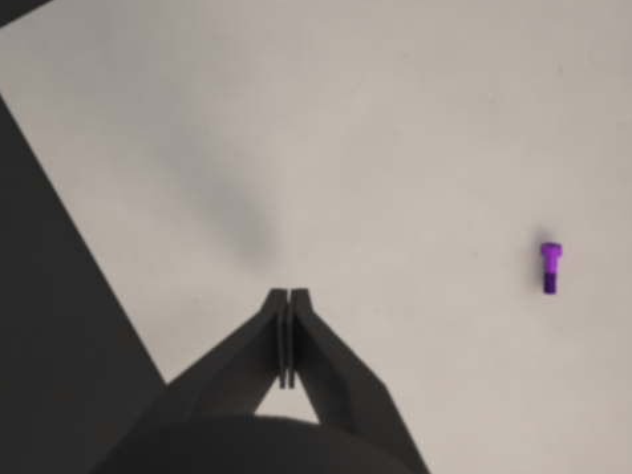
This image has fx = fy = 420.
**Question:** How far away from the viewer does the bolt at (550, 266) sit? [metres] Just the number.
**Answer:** 0.173

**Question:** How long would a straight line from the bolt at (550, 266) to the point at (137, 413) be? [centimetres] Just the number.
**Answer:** 20.0

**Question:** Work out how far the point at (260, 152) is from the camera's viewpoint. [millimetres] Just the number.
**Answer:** 170

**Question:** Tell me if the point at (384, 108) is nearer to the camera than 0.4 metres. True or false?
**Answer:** True

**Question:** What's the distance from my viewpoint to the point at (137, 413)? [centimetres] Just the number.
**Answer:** 20.4

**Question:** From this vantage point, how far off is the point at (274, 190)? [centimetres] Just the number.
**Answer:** 17.3

